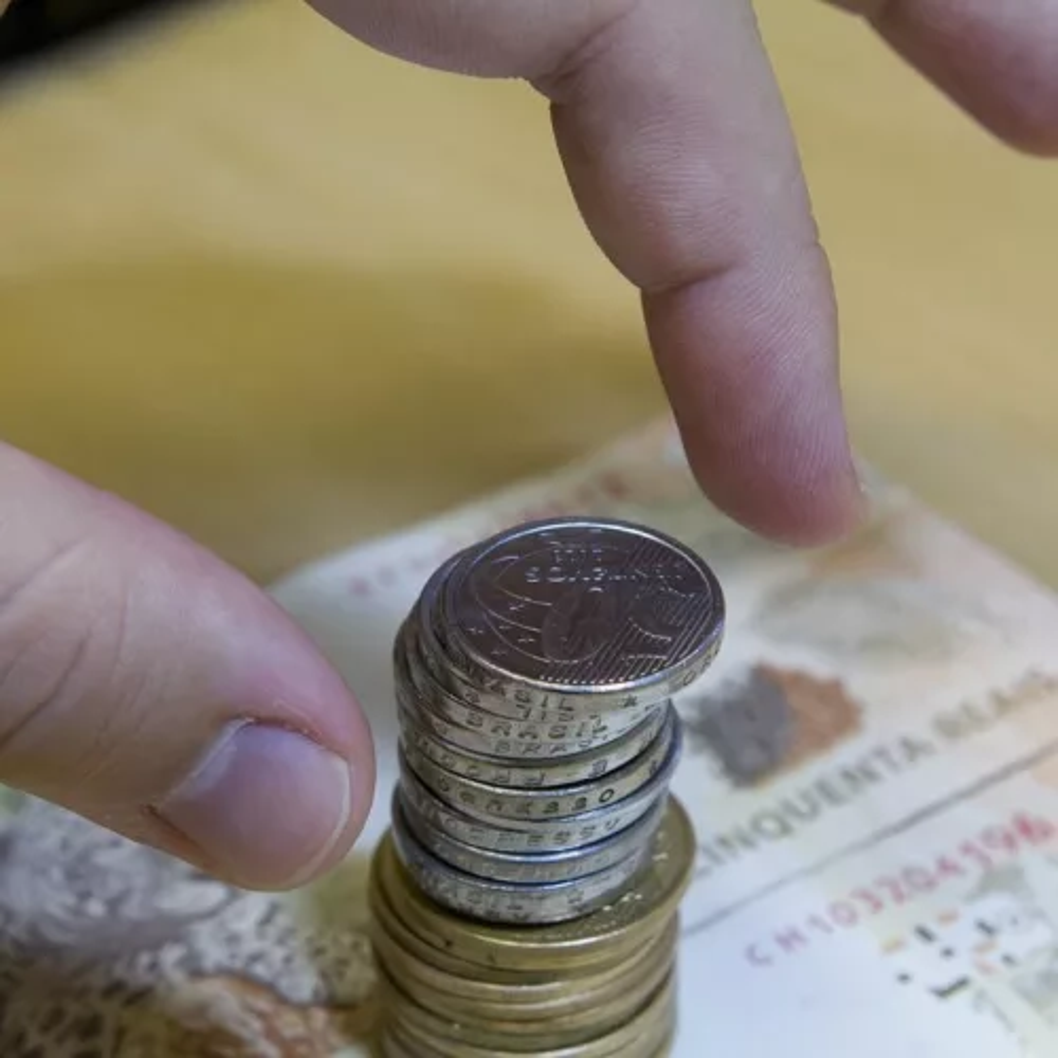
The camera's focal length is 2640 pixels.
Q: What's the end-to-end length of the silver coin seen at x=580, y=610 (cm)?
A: Somewhere around 2.2 centimeters.
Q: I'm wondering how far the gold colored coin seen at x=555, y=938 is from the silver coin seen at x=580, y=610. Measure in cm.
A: They're about 2.8 centimeters apart.
